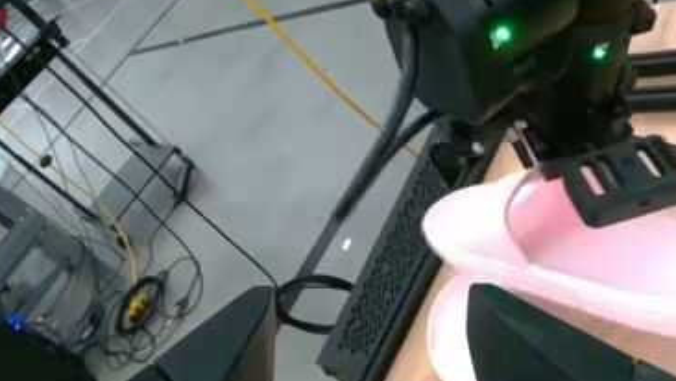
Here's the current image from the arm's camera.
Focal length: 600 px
### Guess how far the spot at pixel (342,45) is from the lens.
302 centimeters

### what is distance between the spot at pixel (374,306) and the spot at pixel (342,45)
218 centimeters

### Say the depth of the spot at pixel (167,280).
253 centimeters

